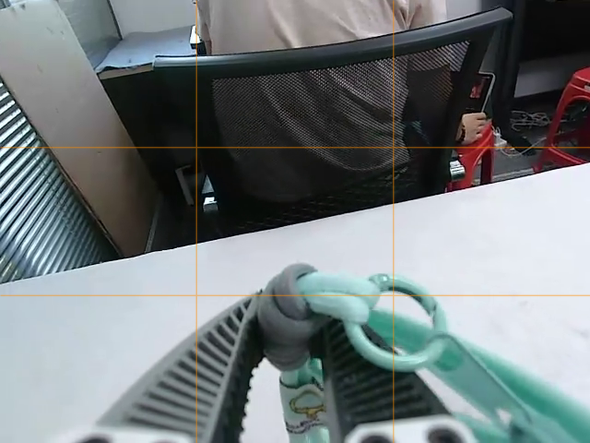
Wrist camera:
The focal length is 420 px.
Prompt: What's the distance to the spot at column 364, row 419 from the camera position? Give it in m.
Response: around 0.087 meters

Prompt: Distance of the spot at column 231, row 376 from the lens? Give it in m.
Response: around 0.098 meters

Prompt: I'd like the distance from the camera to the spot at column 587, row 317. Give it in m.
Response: around 0.356 meters

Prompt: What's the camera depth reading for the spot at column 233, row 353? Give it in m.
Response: around 0.104 meters

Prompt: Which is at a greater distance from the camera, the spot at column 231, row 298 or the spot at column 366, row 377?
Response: the spot at column 231, row 298

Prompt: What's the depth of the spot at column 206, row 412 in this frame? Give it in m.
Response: around 0.088 meters

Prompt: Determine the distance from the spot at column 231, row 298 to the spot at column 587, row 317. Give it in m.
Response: around 0.322 meters

